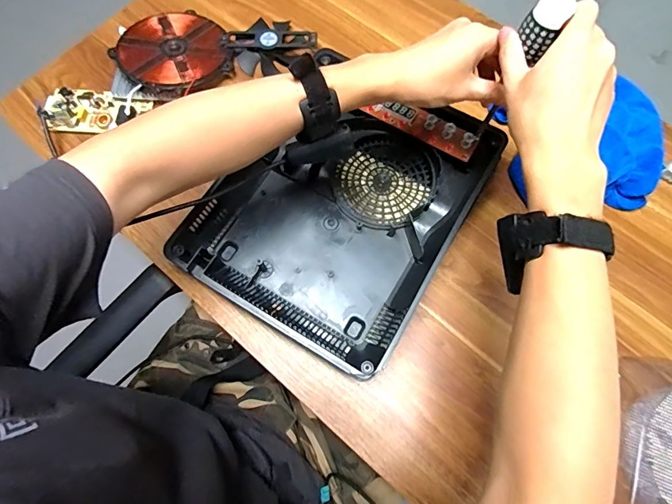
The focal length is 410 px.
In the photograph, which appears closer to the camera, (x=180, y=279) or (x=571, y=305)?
(x=571, y=305)

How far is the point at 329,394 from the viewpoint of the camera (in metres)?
0.46

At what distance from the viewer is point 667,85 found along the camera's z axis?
176.4cm

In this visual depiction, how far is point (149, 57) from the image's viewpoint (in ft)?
1.92

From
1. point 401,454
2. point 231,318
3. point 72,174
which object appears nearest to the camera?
point 72,174

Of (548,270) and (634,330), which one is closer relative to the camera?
(548,270)

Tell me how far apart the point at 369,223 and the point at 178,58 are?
37.2 centimetres

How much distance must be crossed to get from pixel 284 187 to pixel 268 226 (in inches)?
2.14

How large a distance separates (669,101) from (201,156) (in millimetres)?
2205

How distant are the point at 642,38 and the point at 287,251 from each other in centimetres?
211.8

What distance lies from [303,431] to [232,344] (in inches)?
6.74

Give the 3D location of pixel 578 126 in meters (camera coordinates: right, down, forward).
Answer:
(0.179, -0.093, 0.300)

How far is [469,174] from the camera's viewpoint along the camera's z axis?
0.50 meters

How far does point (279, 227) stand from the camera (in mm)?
501

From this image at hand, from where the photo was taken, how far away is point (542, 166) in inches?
11.99

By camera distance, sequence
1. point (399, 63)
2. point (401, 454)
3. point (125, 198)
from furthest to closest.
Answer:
point (401, 454) → point (399, 63) → point (125, 198)

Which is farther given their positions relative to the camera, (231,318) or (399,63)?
(231,318)

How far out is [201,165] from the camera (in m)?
0.35

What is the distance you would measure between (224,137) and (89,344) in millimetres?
393

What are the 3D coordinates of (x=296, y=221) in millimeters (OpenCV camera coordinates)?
(-50, -38, 502)

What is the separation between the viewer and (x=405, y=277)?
0.48 m

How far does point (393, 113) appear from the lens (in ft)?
1.65

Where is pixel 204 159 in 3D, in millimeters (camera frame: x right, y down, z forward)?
(-113, -80, 350)
